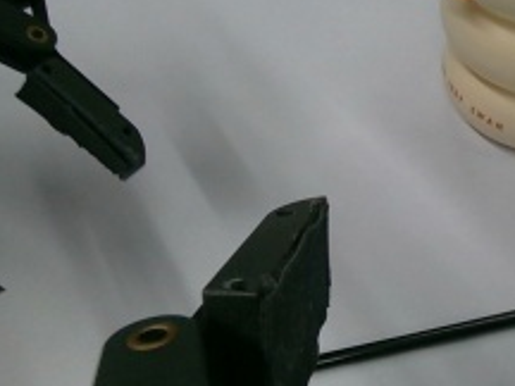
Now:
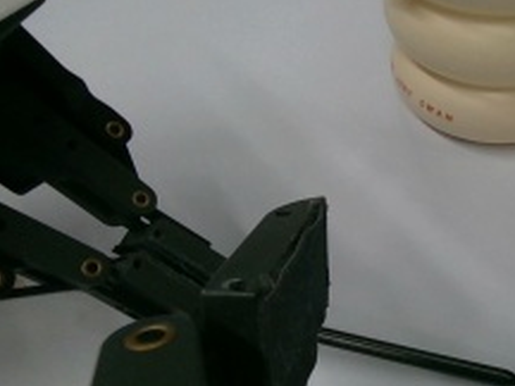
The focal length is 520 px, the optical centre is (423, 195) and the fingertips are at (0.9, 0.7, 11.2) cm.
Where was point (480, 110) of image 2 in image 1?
out of view
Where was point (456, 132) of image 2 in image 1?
[505, 140]
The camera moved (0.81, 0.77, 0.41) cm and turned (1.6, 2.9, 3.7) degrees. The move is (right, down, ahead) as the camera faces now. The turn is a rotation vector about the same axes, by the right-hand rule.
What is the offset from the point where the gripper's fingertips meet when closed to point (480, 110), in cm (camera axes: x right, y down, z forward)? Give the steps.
In image 1: out of view, so can't triangulate
Depth ≈ 21.4 cm
Right of the camera = (x - centre x) * depth / focal length = (480 - 423) * 21.4 / 520 = 2.3 cm
Down from the camera = (y - centre y) * depth / focal length = (110 - 195) * 21.4 / 520 = -3.5 cm
From the fingertips = (right, down, depth) - fingertips = (2.3, -3.5, 21.4) - (0.9, 0.7, 11.2) = (1.4, -4.2, 10.2) cm
Between the fingers? no
